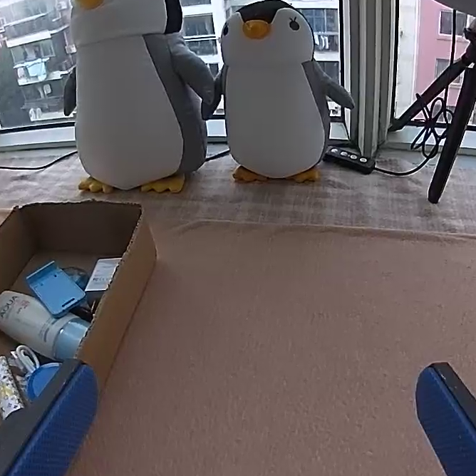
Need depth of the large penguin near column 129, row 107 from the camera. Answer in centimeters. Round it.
48 centimeters
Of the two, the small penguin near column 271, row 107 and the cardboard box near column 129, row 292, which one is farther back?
the small penguin
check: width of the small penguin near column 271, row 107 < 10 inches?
yes
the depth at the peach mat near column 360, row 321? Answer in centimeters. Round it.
36 centimeters
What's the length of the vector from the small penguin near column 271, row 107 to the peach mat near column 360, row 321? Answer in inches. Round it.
10 inches
